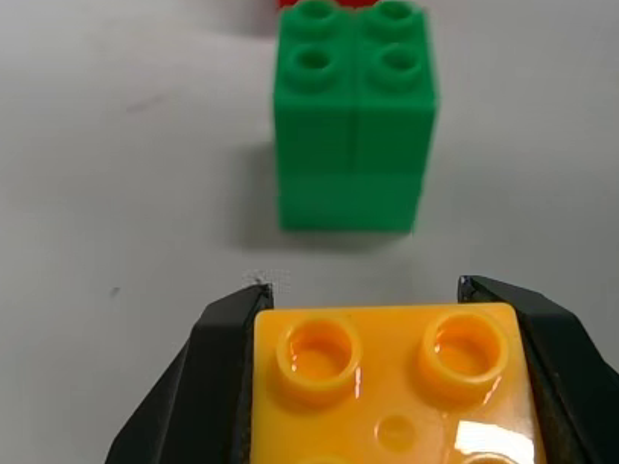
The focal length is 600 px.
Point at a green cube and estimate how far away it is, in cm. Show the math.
Location: (317, 40)
Edge pixels: (276, 85), (353, 85)
Span in pixels = 353 - 276 = 77 px
True span ≈ 1.5 cm
Distance from the camera = focal length × true span / span in pixels = 600 × 1.5 / 77 = 11.7 cm
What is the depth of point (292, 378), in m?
0.071
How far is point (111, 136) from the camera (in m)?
0.157
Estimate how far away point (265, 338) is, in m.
0.077
